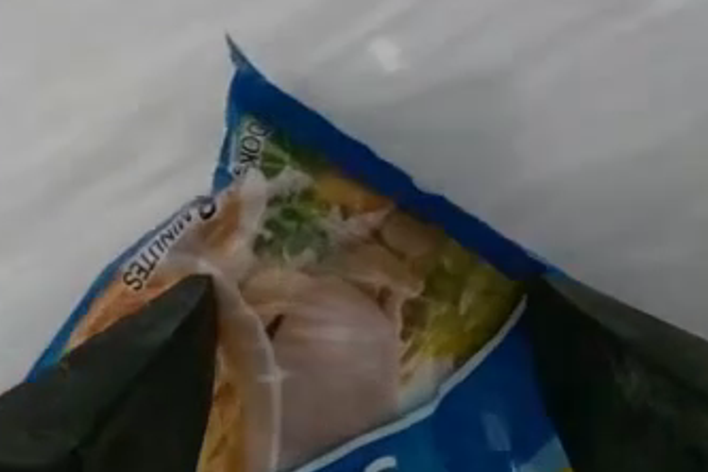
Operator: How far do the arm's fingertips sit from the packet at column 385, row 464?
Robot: 2.3 cm.
